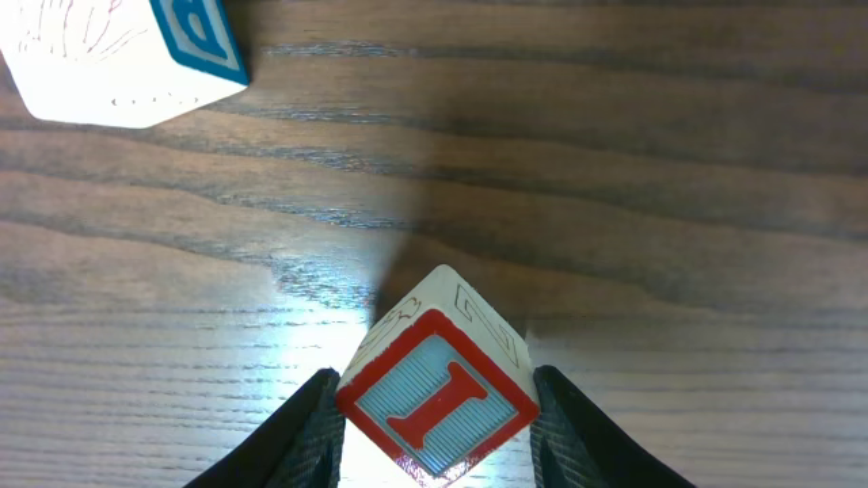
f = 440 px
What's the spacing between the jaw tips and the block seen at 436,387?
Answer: 1.6 cm
